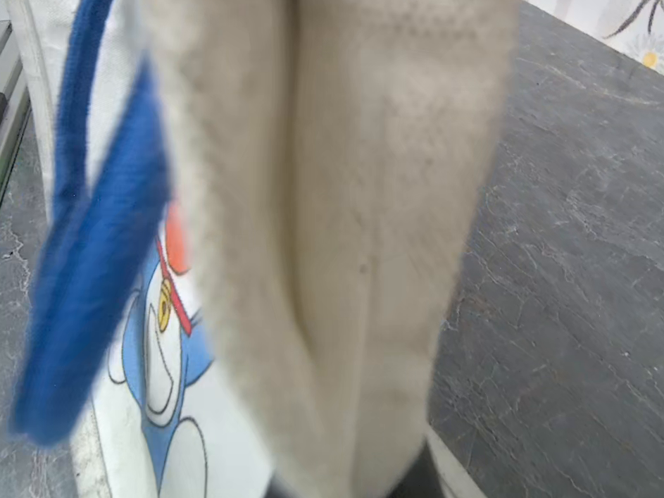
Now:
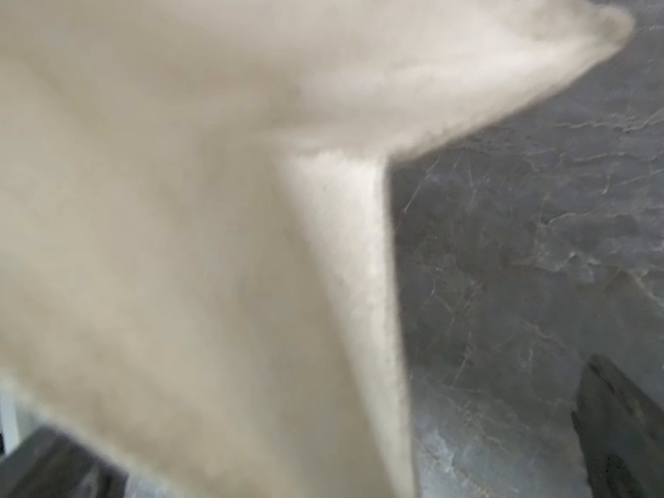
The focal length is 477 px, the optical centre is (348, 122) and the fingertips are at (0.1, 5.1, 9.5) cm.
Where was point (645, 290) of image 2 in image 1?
out of view
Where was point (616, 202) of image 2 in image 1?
out of view
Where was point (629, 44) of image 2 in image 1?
[648, 448]
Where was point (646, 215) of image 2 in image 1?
out of view
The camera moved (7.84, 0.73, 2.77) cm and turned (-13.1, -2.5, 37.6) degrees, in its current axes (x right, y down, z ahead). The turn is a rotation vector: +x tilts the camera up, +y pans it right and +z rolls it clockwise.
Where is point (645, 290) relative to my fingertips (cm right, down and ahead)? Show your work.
In image 1: out of view, so can't triangulate
Estimated depth ~ 17.3 cm
Right of the camera ~ 10.7 cm
Down from the camera ~ 5.7 cm
Offset = (right, down, depth) - fingertips = (10.7, 5.7, 17.3) - (0.1, 5.1, 9.5) = (10.6, 0.6, 7.8) cm
Between the fingers? no
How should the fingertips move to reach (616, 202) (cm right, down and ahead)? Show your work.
In image 1: out of view, so can't triangulate
Estimated depth ~ 19.3 cm
Right of the camera ~ 10.8 cm
Down from the camera ~ 3.0 cm
Offset = (right, down, depth) - fingertips = (10.8, 3.0, 19.3) - (0.1, 5.1, 9.5) = (10.7, -2.1, 9.8) cm
Between the fingers? no
